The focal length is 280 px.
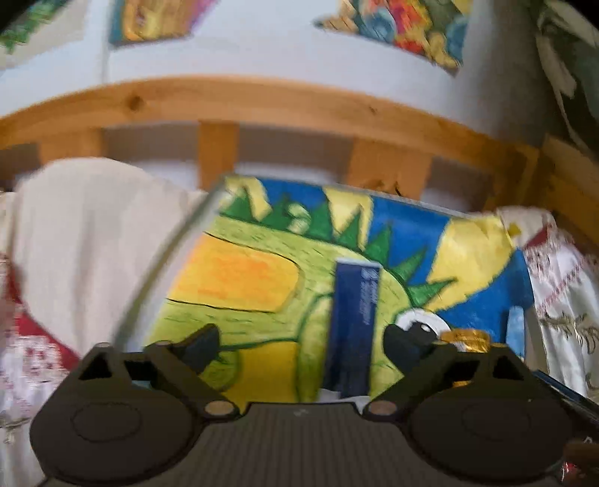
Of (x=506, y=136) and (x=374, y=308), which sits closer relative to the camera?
(x=374, y=308)

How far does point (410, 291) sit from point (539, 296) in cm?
15.8

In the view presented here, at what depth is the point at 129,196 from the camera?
0.275 metres

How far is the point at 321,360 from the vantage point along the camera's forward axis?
20.5 cm

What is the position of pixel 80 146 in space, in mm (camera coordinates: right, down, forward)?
(-292, -150, 255)

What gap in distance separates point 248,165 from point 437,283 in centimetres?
26.4

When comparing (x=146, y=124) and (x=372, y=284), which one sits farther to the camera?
(x=146, y=124)

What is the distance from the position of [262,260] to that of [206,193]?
10.2 centimetres

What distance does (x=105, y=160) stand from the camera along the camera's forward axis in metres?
0.261

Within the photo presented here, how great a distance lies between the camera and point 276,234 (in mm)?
292

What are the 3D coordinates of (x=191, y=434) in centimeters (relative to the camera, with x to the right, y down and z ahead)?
(-2.3, 3.7, 4.7)

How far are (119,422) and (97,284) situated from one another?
24.4 centimetres

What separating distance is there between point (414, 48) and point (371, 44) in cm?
7.0

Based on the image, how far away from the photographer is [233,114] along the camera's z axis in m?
0.276

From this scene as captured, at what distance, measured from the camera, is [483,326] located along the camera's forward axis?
0.222m

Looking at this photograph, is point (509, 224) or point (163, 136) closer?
point (509, 224)

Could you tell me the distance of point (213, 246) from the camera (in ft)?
0.910

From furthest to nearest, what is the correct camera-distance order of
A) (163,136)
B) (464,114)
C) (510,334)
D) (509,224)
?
(464,114), (163,136), (509,224), (510,334)

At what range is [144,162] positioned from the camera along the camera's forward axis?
306 millimetres

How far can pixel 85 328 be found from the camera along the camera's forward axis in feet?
0.645

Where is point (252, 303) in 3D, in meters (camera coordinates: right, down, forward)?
(-0.043, 0.037, 0.237)

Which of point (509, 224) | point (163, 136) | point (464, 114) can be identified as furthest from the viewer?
point (464, 114)

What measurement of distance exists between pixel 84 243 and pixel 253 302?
19.7cm
